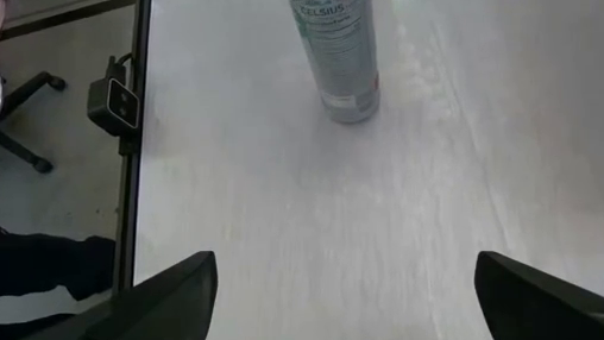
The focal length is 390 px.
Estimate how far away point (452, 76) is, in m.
0.378
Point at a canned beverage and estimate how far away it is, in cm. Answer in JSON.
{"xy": [333, 16], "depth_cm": 25.5}
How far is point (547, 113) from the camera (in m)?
0.346
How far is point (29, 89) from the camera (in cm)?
171.1
